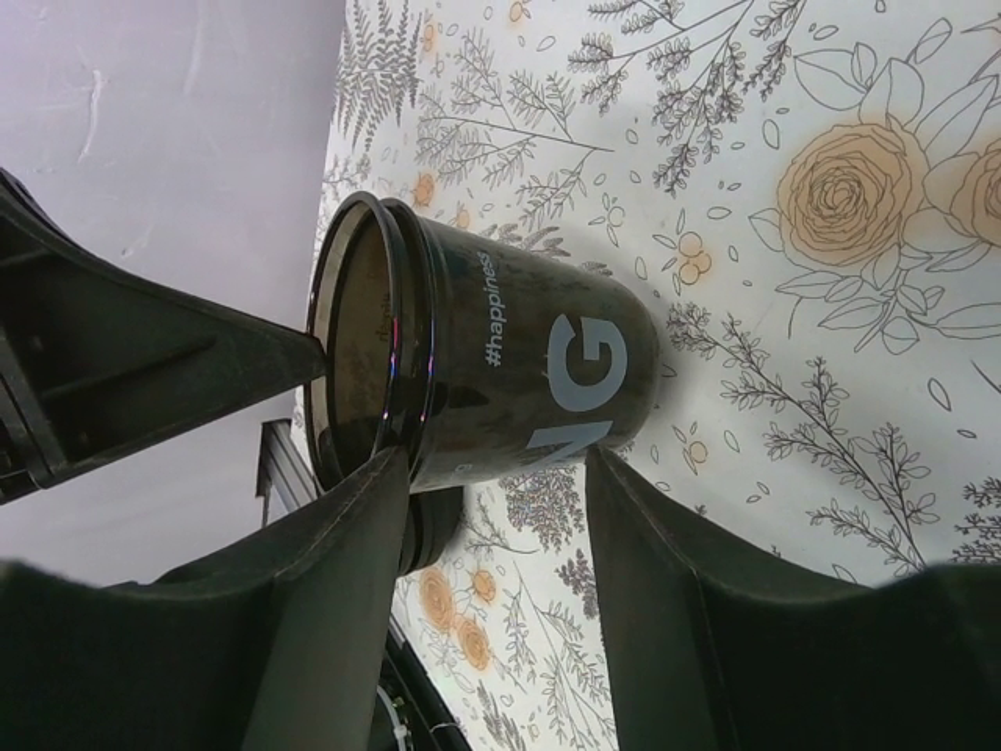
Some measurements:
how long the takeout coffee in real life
About 115 millimetres.

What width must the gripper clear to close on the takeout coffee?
About 65 millimetres.

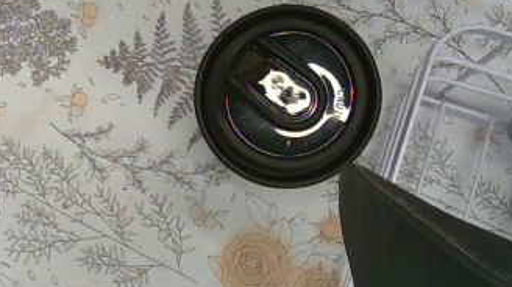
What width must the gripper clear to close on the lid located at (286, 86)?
About 87 millimetres.

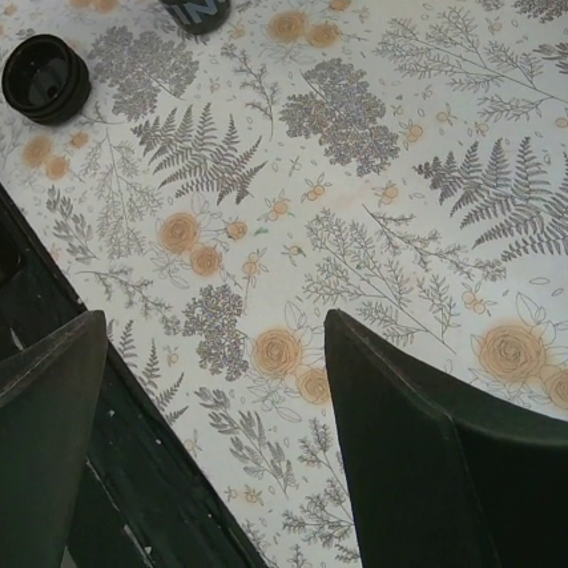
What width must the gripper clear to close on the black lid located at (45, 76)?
About 96 millimetres.

